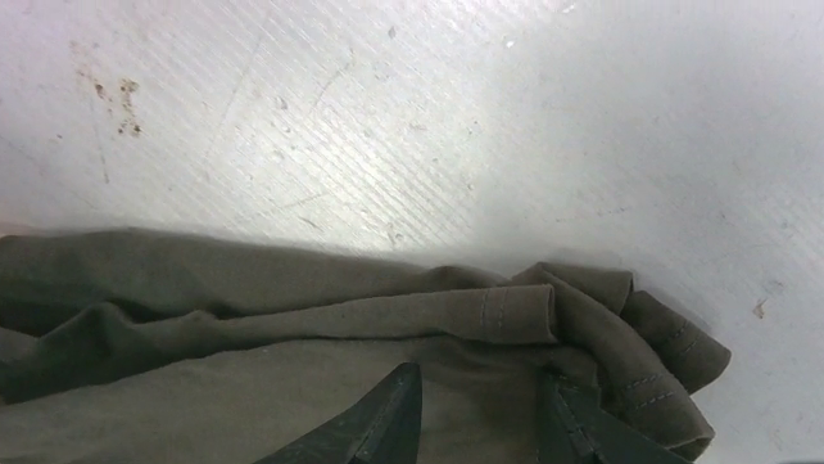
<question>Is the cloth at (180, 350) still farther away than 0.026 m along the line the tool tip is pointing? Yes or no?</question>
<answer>No</answer>
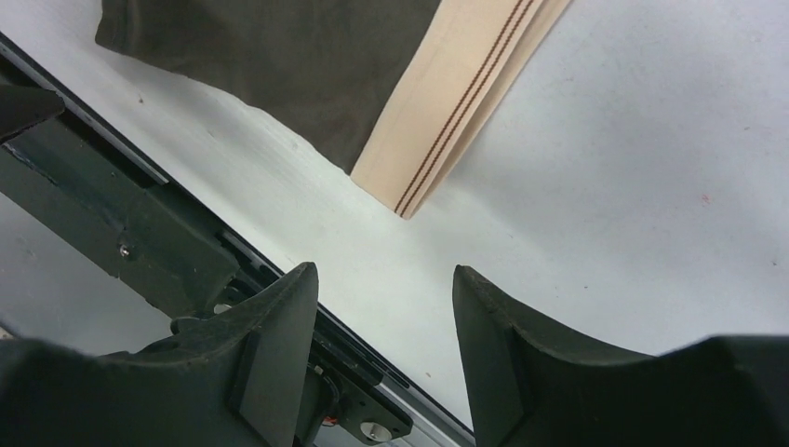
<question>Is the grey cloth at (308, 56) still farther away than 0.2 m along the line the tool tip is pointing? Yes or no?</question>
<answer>No</answer>
